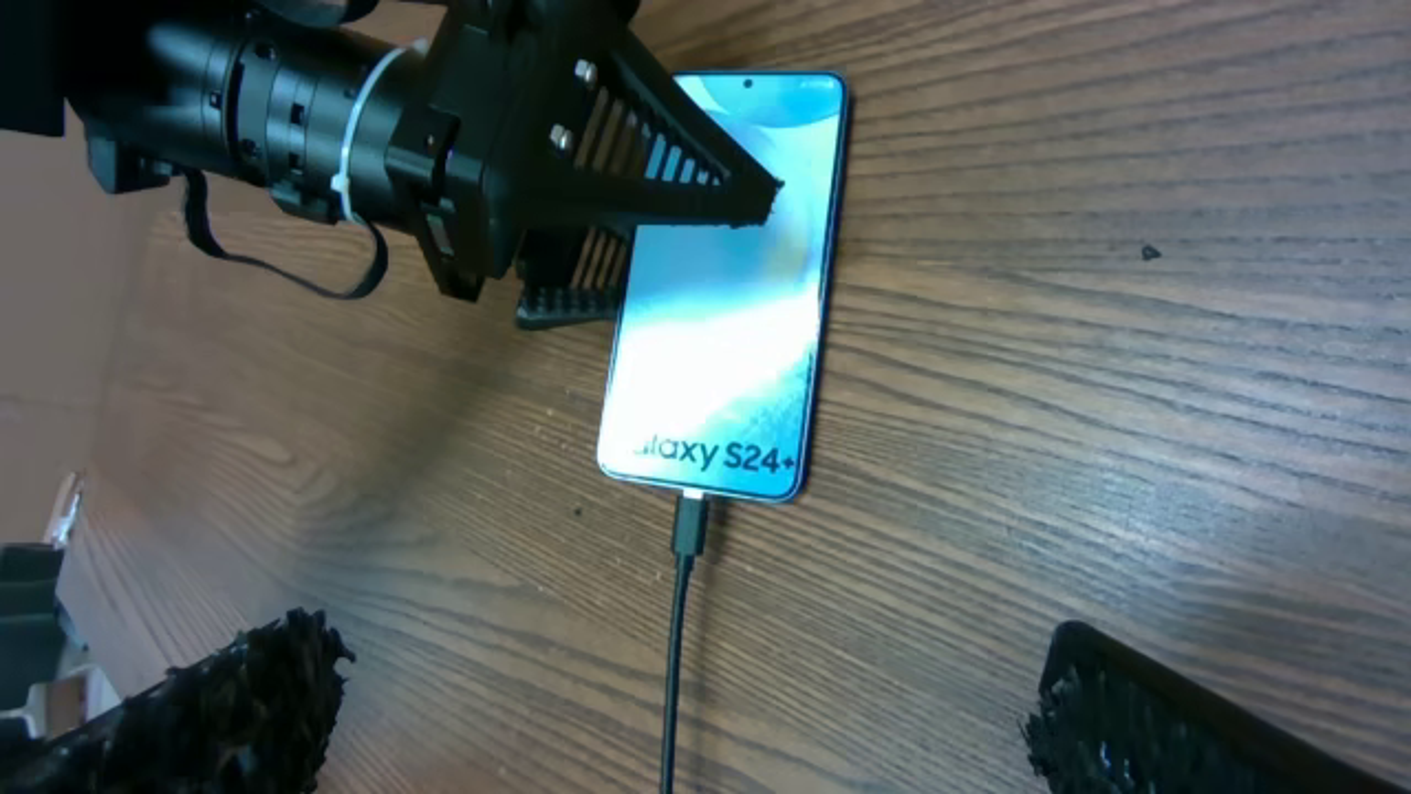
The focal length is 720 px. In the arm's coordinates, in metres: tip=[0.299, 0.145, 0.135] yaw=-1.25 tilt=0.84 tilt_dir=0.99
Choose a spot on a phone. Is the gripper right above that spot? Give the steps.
Phone: at (713, 378)
Going straight down, the gripper lands at: (978, 592)
Gap right in the picture: about -0.088 m
Gap up in the picture: about 0.074 m
Picture right, in the arm's axes = (cos(yaw), sin(yaw)) = (cos(-1.25), sin(-1.25)) = (0.315, -0.949)
Picture up, in the arm's axes = (-sin(yaw), cos(yaw)) = (0.949, 0.315)
Move = gap right * picture right + gap up * picture up = -0.088 * (0.315, -0.949) + 0.074 * (0.949, 0.315) = (0.043, 0.107) m
New position = tip + move = (0.299, 0.145) + (0.043, 0.107) = (0.342, 0.252) m
Distance to move = sqrt(0.043^2 + 0.107^2) = 0.115 m
Lined up (within 0.02 m)? 0.115 >= 0.02, so no
